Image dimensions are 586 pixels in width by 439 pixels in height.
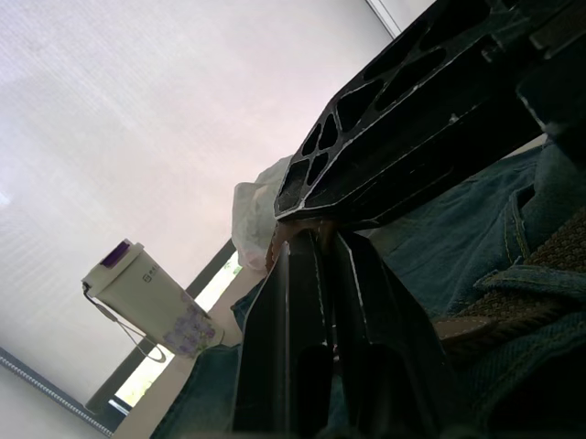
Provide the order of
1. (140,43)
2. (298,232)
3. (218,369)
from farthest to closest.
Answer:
(140,43), (218,369), (298,232)

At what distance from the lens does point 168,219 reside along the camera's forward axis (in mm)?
827

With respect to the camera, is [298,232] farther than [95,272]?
No

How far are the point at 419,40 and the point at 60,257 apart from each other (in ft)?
2.69

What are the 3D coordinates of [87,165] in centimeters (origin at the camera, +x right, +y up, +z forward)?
(-44.8, 11.8, 77.7)

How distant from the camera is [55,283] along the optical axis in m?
0.70

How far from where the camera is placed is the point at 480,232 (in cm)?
29.3

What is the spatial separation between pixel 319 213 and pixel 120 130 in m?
0.87

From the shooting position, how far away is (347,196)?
0.264 feet

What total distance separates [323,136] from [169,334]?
0.46m

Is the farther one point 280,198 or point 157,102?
point 157,102

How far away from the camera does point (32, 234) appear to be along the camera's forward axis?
2.315ft

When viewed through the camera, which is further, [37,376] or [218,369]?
[37,376]

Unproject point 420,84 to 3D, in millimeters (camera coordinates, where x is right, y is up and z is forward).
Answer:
(22, 23, 62)

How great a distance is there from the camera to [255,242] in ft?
1.91

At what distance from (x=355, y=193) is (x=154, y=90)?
3.052 ft

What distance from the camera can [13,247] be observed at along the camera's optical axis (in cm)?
68.8

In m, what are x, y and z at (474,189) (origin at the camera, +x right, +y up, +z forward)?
(0.173, 0.028, 0.343)

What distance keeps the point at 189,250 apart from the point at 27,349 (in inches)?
13.77

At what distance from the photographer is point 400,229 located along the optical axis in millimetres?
379

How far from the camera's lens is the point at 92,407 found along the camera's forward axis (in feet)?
2.21

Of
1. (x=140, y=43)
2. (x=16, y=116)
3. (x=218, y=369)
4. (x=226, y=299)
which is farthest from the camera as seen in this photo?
(x=140, y=43)

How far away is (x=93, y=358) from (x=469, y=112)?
818 millimetres
